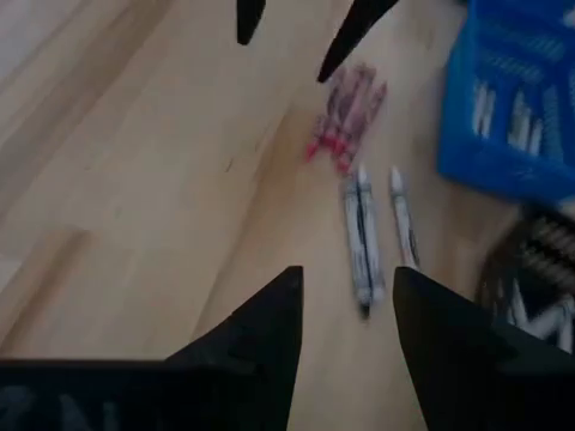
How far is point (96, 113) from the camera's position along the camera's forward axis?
0.820 feet

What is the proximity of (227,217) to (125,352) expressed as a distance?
0.089m

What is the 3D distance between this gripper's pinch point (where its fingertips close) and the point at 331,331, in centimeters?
11.7

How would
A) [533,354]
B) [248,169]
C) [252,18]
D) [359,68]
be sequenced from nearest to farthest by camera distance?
[533,354] → [252,18] → [248,169] → [359,68]

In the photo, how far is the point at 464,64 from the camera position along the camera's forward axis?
266mm

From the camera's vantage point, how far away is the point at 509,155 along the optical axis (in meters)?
0.222

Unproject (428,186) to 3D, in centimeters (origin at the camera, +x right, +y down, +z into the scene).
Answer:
(10.0, -2.1, 27.0)

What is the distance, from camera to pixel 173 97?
264 mm

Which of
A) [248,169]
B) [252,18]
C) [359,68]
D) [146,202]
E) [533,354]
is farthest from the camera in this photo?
[359,68]

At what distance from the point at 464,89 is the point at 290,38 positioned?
140mm

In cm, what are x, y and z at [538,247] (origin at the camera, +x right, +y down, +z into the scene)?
(15.7, 2.0, 23.1)

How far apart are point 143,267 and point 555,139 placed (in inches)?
12.27

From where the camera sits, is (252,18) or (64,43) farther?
(64,43)

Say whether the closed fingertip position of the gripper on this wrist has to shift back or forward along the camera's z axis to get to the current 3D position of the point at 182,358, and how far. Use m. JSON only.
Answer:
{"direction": "back", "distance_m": 0.048}

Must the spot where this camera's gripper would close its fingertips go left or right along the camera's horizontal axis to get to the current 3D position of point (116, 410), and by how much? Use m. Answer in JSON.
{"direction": "left", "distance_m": 0.034}

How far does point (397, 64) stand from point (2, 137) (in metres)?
0.280

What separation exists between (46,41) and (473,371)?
31.2cm

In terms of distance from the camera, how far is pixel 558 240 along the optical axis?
0.726 feet

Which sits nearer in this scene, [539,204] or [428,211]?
[539,204]

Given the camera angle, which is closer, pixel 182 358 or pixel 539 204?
pixel 182 358

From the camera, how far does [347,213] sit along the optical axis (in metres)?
0.248

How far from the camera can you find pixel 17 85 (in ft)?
0.815

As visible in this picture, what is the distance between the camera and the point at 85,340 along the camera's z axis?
0.195 metres

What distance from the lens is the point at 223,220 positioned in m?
0.233

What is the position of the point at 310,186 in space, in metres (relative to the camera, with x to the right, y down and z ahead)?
(0.016, -0.019, 0.254)

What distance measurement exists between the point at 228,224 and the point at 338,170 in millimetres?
83

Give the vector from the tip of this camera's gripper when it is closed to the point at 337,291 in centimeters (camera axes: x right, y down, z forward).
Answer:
(1.1, 2.5, 11.8)
